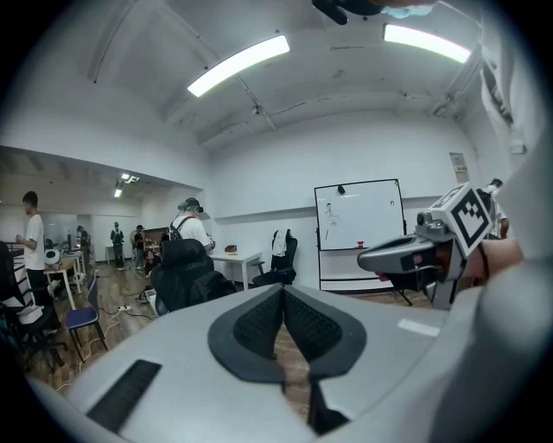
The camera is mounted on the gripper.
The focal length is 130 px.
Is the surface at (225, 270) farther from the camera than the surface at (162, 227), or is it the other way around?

The surface at (162, 227)

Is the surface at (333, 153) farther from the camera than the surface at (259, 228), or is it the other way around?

The surface at (259, 228)

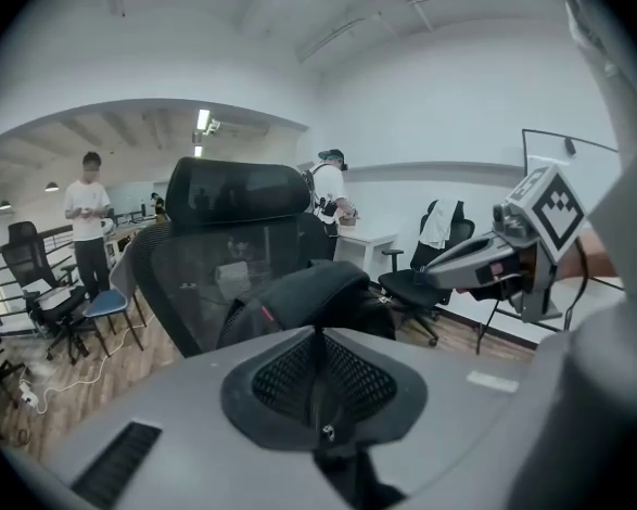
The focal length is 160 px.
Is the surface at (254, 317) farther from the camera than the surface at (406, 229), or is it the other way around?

The surface at (406, 229)

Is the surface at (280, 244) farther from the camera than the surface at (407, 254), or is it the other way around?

The surface at (407, 254)

